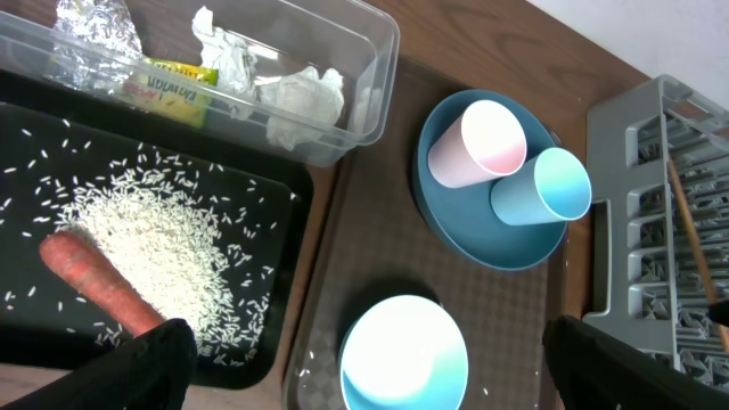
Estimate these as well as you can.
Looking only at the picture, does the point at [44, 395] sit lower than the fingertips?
yep

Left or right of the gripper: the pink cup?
right

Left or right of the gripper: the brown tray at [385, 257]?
right

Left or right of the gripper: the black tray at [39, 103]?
left

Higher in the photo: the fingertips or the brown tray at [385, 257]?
the brown tray at [385, 257]

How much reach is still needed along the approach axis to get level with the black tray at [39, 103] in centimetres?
22.8

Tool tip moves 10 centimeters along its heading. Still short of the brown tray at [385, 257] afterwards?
yep

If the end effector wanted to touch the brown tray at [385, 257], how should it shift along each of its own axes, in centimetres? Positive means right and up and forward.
[1.9, -14.2, 24.5]

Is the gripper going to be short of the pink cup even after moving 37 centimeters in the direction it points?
nope

